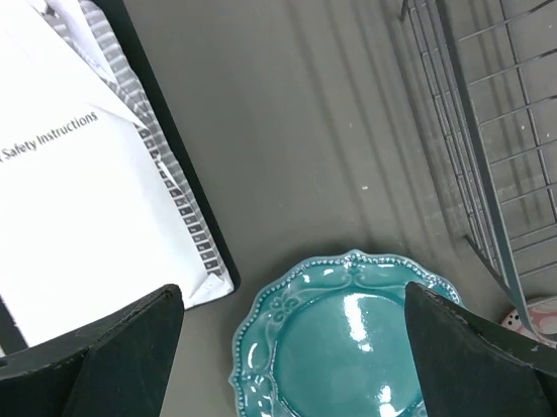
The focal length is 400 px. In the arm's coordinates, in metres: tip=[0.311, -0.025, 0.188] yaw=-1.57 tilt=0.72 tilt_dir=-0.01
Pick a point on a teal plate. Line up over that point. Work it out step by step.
Teal plate: at (326, 383)
Where the gripper would land: (292, 234)
Offset right in the image ~ 0.028 m
Offset up in the image ~ -0.128 m
Image right, in the arm's axes = (cos(yaw), sin(yaw)) = (cos(-1.57), sin(-1.57)) = (0.001, -1.000)
Image up, in the arm's axes = (-sin(yaw), cos(yaw)) = (1.000, 0.001)
Move = offset right * image right + offset up * image up = 0.028 * (0.001, -1.000) + (-0.128) * (1.000, 0.001) = (-0.128, -0.028) m
Target = tip + move = (0.311, -0.025) + (-0.128, -0.028) = (0.183, -0.053) m
Distance to move = sqrt((-0.128)**2 + (-0.028)**2) = 0.131 m
Lined up before the move (within 0.02 m)? 0.131 >= 0.02, so no
